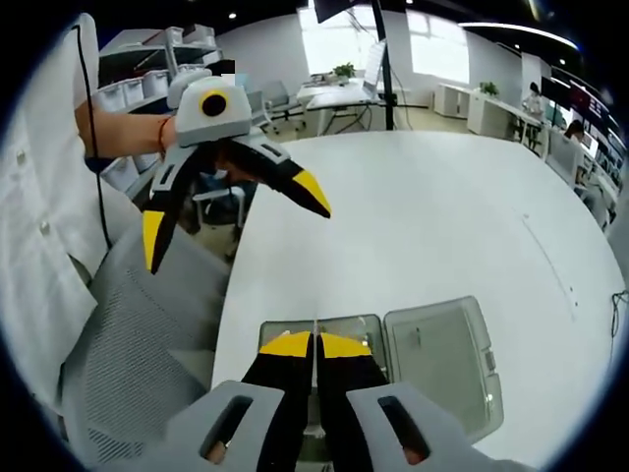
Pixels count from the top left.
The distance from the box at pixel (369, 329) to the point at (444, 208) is 27 centimetres.
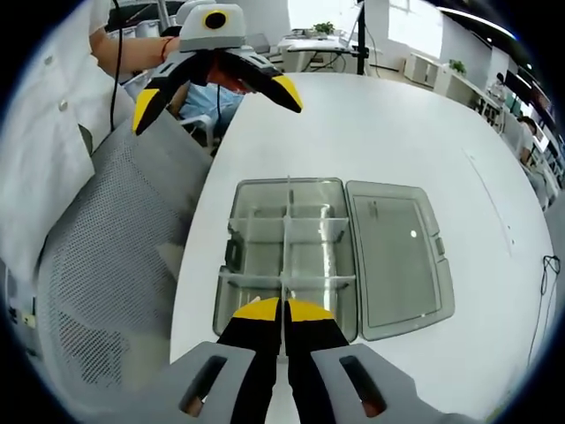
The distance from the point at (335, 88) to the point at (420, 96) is 36 centimetres.
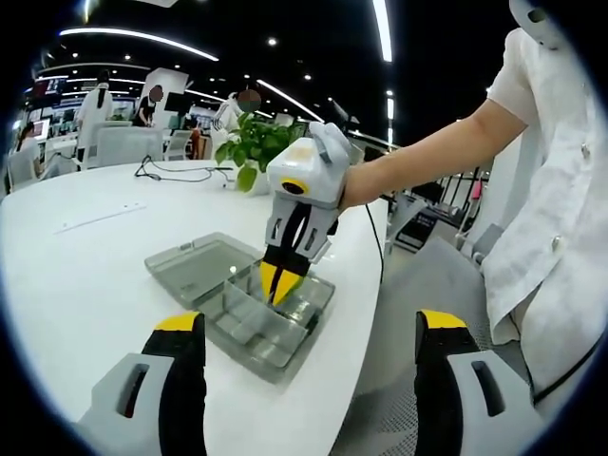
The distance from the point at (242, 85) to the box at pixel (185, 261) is 578 centimetres.
